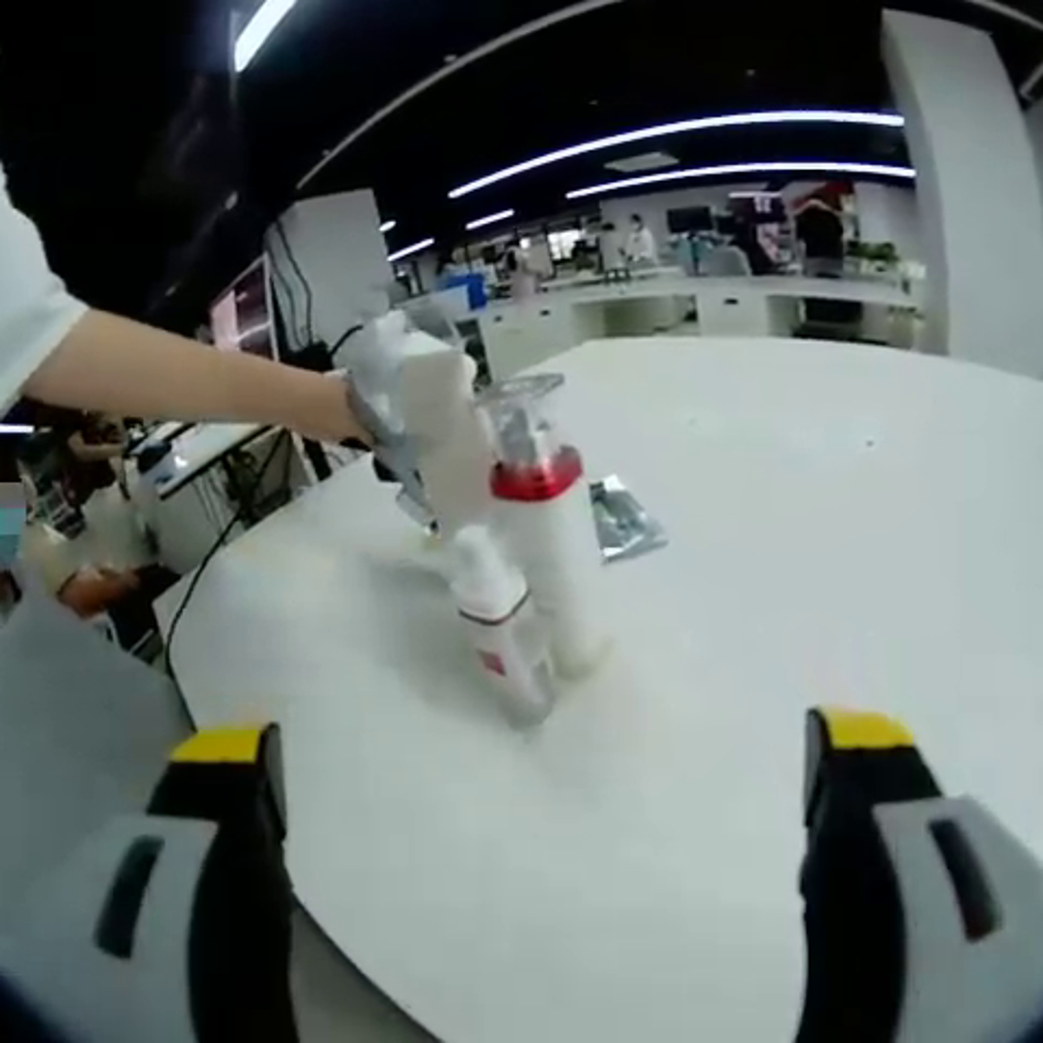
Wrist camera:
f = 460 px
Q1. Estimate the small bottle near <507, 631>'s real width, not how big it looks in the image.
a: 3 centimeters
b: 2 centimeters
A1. a

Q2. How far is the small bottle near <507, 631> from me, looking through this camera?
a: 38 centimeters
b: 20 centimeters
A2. b

